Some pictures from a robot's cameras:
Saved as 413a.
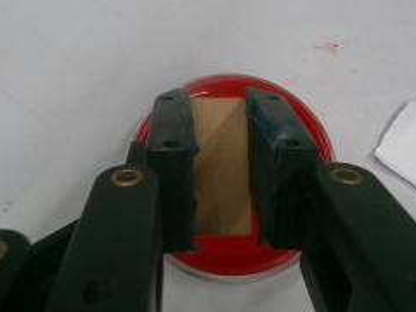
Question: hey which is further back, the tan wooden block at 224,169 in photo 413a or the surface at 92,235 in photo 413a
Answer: The tan wooden block at 224,169 in photo 413a is the more distant one.

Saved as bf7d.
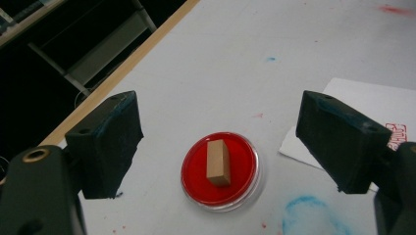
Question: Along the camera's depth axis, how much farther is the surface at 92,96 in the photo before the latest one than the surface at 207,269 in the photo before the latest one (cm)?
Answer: 2.9 centimeters behind.

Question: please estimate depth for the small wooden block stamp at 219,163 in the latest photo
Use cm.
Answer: Estimated at 17.9 centimeters.

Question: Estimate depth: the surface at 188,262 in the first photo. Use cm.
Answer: Approximately 13.4 centimeters.

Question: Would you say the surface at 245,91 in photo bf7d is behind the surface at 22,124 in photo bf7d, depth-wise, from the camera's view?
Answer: No.

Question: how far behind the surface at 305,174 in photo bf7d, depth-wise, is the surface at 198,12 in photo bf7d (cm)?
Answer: The surface at 198,12 in photo bf7d sits 28.8 centimeters further back.

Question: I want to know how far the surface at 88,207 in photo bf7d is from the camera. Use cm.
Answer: Looks like 25.6 centimeters.

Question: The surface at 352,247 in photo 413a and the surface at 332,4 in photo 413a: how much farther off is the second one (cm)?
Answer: Close to 11.4 centimeters.

